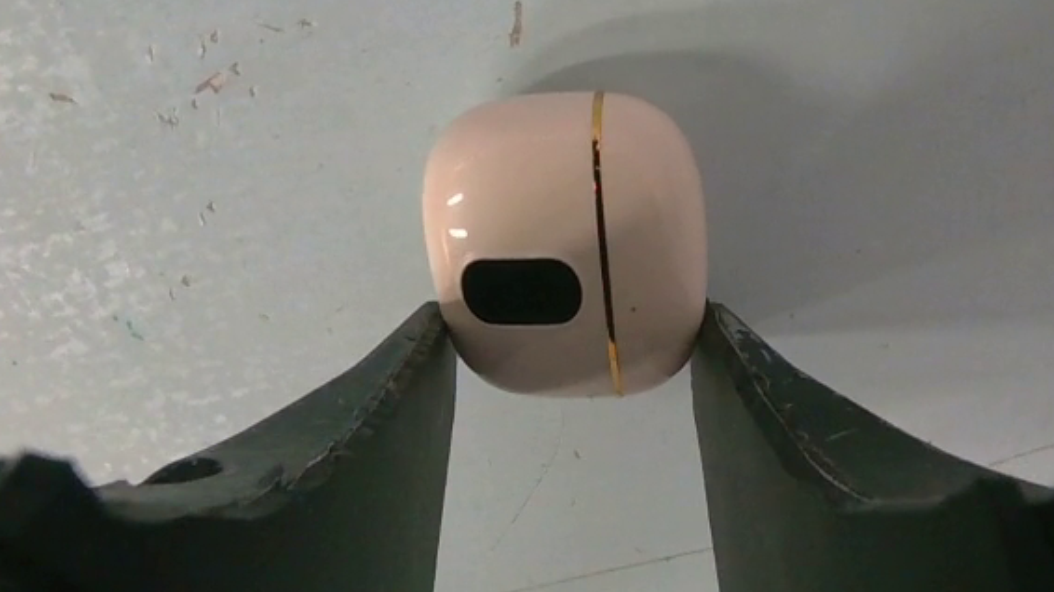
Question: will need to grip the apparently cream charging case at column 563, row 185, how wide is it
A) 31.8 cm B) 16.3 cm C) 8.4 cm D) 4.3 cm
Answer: D)

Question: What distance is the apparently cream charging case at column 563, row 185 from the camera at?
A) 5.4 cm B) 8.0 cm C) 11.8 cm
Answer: C)

